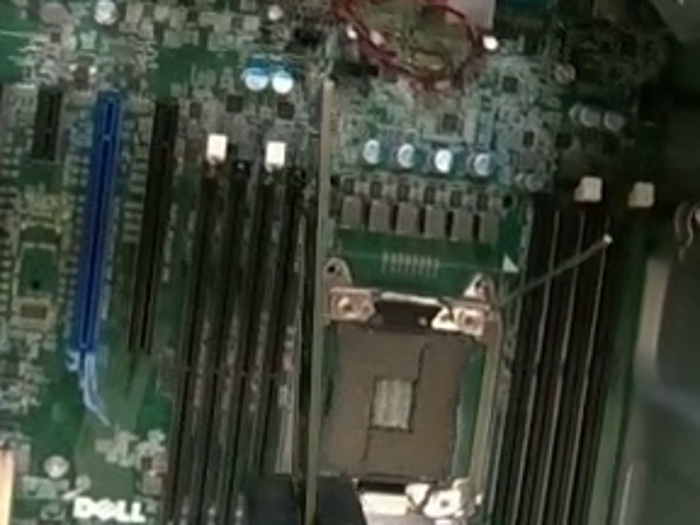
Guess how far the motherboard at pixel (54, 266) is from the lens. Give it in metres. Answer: 0.337 metres
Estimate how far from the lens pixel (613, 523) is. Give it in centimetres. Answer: 39.6 centimetres
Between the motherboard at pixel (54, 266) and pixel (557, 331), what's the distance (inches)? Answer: 7.5 inches
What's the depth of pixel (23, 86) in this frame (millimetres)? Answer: 328 millimetres
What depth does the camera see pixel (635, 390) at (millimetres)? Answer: 391 millimetres
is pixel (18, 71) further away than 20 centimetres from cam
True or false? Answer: True
